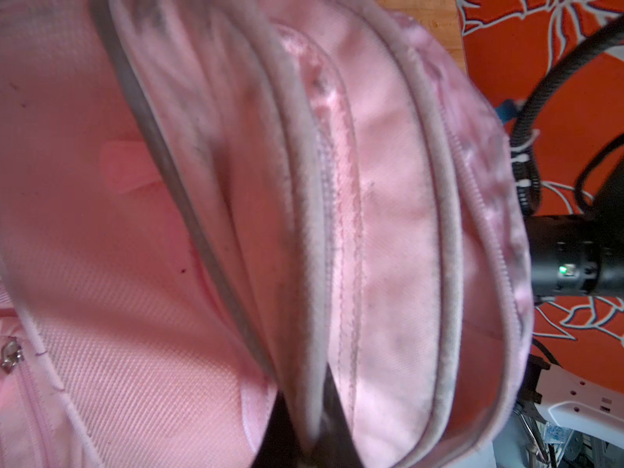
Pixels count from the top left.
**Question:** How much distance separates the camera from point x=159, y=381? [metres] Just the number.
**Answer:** 0.112

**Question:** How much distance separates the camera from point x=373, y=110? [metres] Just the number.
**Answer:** 0.072

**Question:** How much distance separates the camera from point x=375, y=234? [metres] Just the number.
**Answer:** 0.083

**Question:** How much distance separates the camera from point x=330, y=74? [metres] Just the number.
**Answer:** 0.067

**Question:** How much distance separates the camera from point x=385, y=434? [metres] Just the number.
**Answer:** 0.116

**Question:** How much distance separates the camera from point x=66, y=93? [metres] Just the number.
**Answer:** 0.094

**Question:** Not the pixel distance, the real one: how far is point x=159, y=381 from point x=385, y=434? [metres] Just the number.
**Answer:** 0.099

